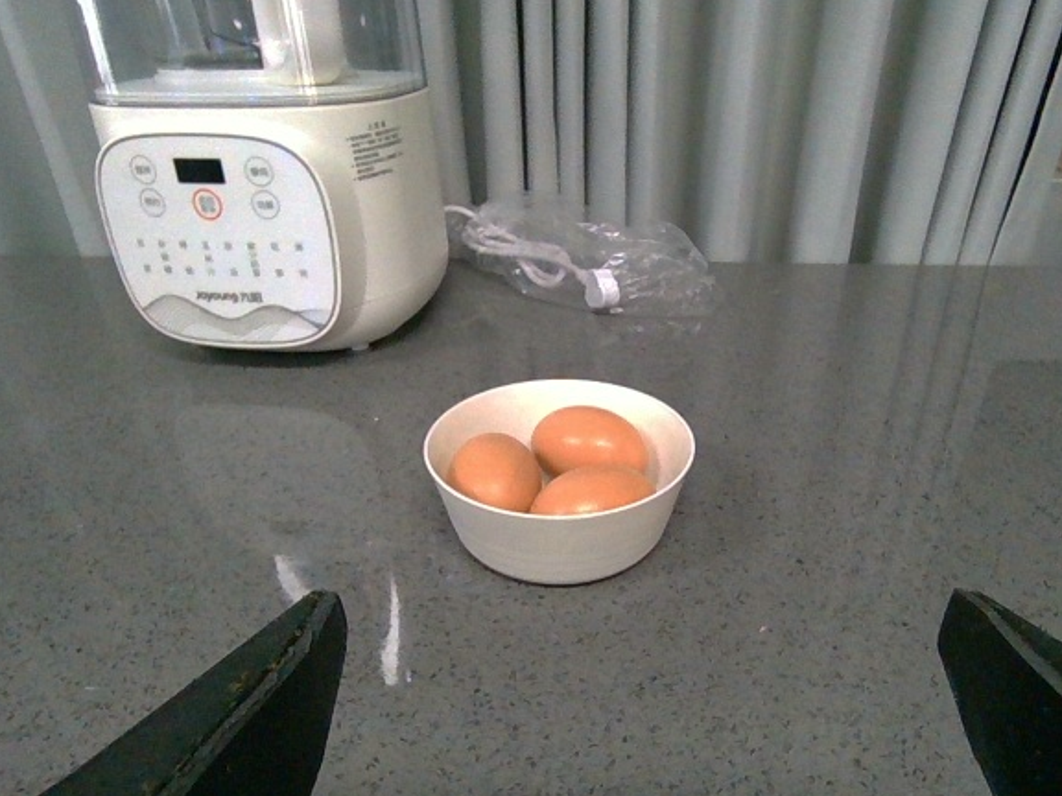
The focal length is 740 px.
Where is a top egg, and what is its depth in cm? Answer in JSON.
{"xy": [574, 437], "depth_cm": 34.4}
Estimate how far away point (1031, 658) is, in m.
0.082
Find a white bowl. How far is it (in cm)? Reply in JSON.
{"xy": [557, 550], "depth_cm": 28.8}
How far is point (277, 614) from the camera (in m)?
0.296
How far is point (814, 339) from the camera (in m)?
0.544
